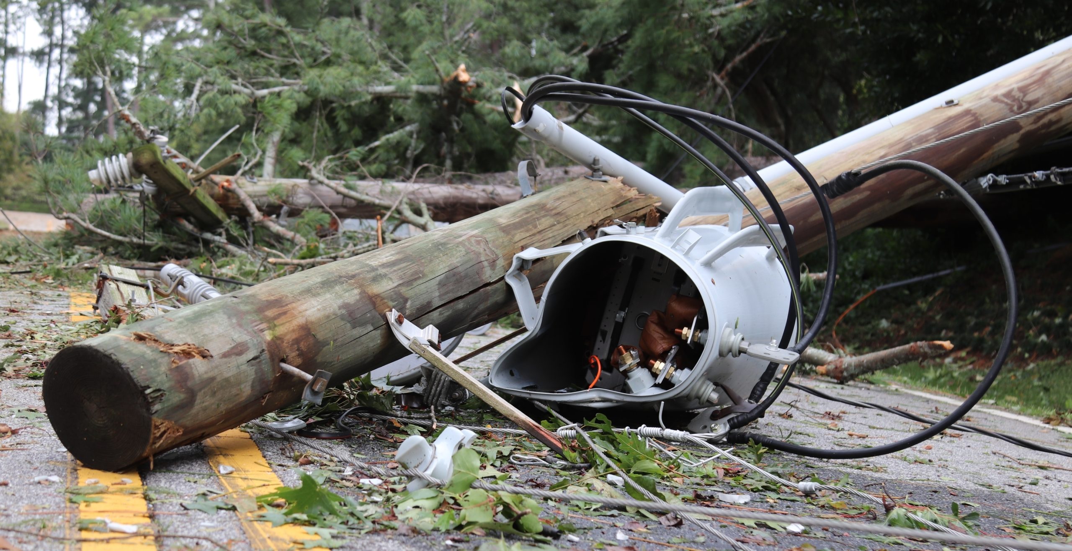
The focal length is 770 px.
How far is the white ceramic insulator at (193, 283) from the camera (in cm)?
352.1
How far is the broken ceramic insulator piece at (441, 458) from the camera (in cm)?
199.4
